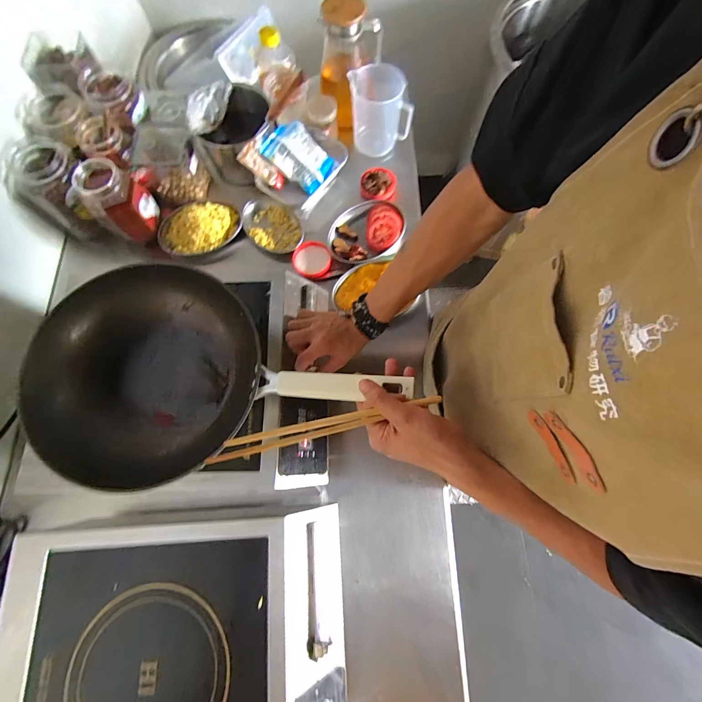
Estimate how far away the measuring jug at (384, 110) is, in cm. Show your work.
Opposite edges: (381, 62), (381, 157)
True size ≈ 21.9 cm
Size in the image = 157 - 62 = 95 px
Focal length ≈ 340 px
Depth = focal length × true size / size in the image = 340 × 21.9 / 95 = 78.4 cm
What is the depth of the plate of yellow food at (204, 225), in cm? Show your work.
Opposite edges: (157, 235), (241, 225)
True size ≈ 18.4 cm
Size in the image = √((241 - 157)² + (235 - 225)²) = 85 px
Depth = focal length × true size / size in the image = 340 × 18.4 / 85 = 73.6 cm
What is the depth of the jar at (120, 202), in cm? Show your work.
Opposite edges: (76, 166), (156, 235)
True size ≈ 21.4 cm
Size in the image = √((156 - 76)² + (235 - 166)²) = 106 px
Depth = focal length × true size / size in the image = 340 × 21.4 / 106 = 68.6 cm
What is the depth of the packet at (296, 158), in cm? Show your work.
Opposite edges: (268, 128), (324, 183)
True size ≈ 17.5 cm
Size in the image = √((324 - 268)² + (183 - 128)²) = 78 px
Depth = focal length × true size / size in the image = 340 × 17.5 / 78 = 76.3 cm
